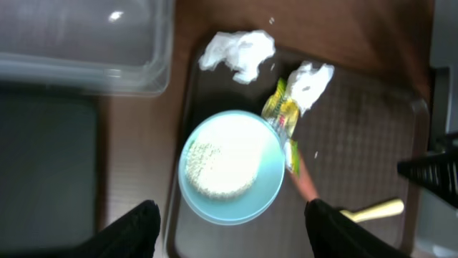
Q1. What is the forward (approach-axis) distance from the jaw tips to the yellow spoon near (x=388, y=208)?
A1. around 0.21 m

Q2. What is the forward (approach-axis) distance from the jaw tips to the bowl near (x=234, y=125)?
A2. around 0.18 m

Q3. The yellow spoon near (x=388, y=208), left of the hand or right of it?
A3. right

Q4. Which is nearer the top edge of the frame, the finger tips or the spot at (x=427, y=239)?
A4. the finger tips

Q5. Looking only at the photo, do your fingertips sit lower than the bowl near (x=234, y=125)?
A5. yes

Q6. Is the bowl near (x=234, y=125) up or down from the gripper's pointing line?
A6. down

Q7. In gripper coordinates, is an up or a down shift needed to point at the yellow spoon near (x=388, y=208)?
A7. down

